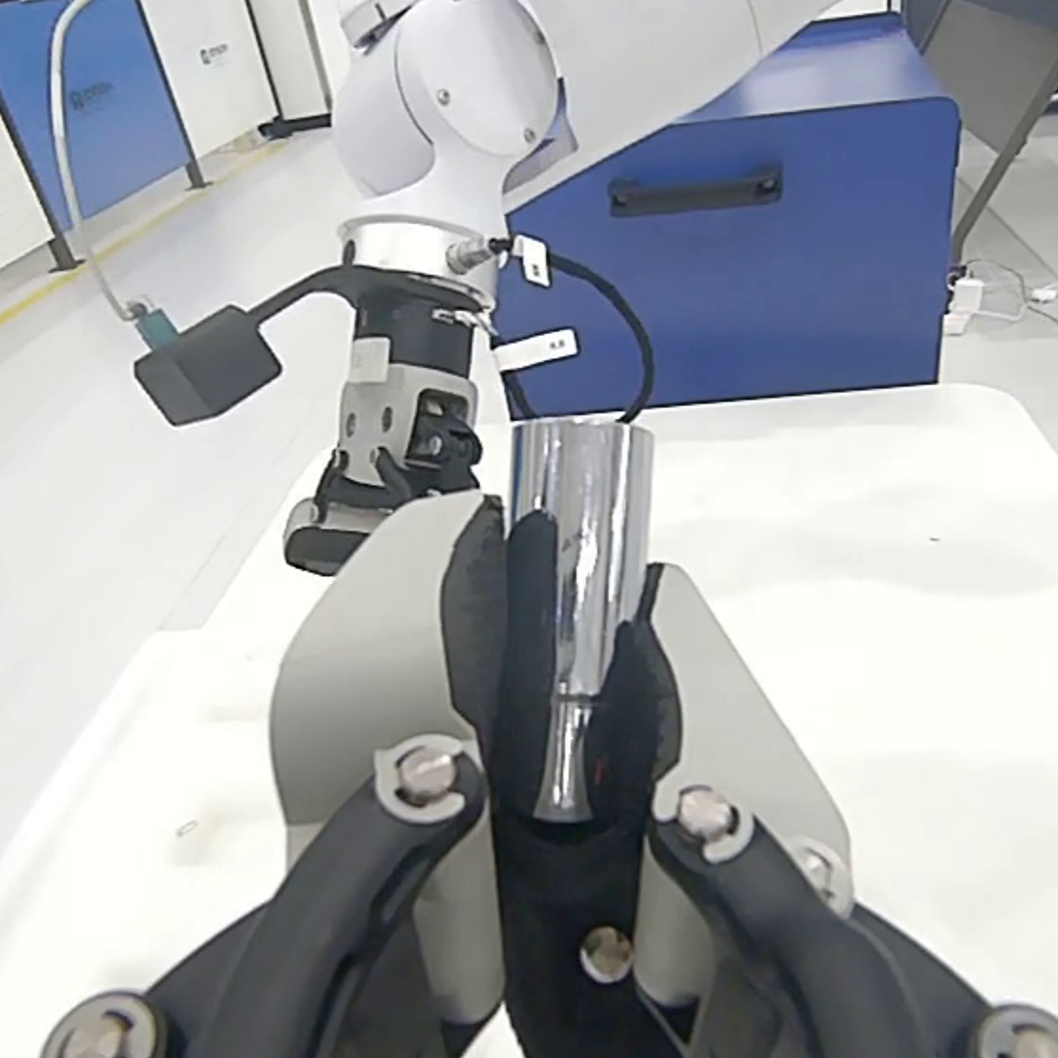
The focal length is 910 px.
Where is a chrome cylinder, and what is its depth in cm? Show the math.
Pixel: (583, 556)
Edges: (567, 822), (583, 416)
Span in the image = √((583 − 567)² + (822 − 416)²) = 406 px
Real span ≈ 5.6 cm
Distance = focal length × real span / span in the image = 910 × 5.6 / 406 = 12.6 cm
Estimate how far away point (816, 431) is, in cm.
72.4
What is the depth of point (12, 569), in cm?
197.5
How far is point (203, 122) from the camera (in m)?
5.261
